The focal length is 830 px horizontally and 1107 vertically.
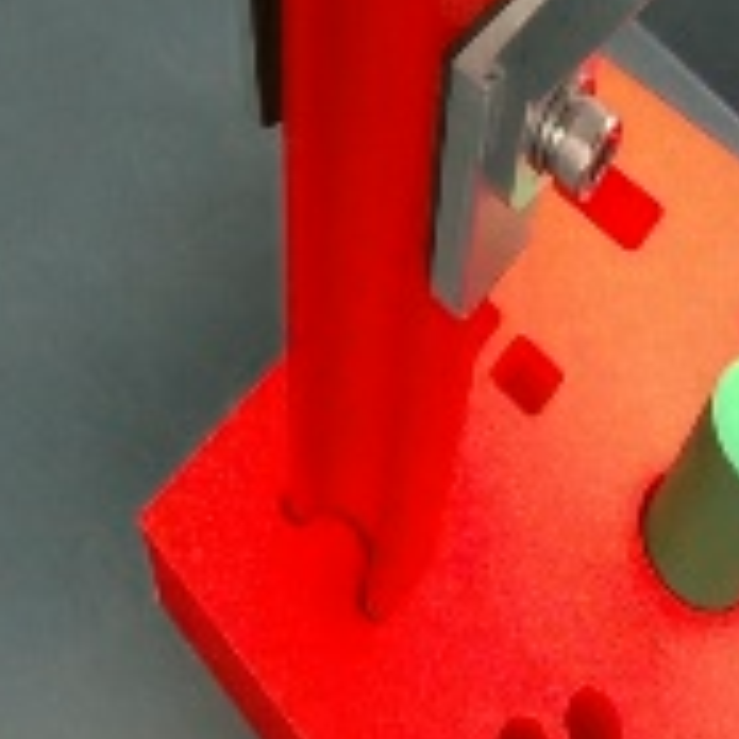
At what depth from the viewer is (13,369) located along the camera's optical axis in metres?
0.315

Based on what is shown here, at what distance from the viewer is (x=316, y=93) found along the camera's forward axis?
0.479 feet

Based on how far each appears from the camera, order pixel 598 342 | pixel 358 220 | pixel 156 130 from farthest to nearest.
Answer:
1. pixel 156 130
2. pixel 598 342
3. pixel 358 220

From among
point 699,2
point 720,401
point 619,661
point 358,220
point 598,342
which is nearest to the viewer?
point 358,220

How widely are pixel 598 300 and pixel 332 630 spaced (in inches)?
4.96

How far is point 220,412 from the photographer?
0.314 meters

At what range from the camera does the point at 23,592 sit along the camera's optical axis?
0.280 meters

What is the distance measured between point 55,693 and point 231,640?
0.078 metres

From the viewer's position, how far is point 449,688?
226mm

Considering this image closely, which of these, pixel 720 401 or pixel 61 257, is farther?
pixel 61 257

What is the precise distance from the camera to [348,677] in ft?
0.739

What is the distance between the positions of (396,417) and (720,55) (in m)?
0.295

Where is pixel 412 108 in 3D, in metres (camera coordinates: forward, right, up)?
(0.136, 0.007, 0.032)

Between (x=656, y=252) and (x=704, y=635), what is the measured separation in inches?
4.13

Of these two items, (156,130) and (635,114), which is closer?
(635,114)

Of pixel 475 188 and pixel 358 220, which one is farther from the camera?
pixel 358 220

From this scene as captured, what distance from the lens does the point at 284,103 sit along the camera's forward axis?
155 millimetres

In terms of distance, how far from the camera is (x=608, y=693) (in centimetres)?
22.9

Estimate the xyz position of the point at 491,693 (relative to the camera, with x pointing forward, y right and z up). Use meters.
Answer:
(0.227, 0.033, -0.065)

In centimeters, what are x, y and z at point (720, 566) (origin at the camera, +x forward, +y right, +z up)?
(22.4, 9.3, -3.9)

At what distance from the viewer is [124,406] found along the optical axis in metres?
0.312

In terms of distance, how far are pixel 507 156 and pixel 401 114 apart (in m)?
0.027
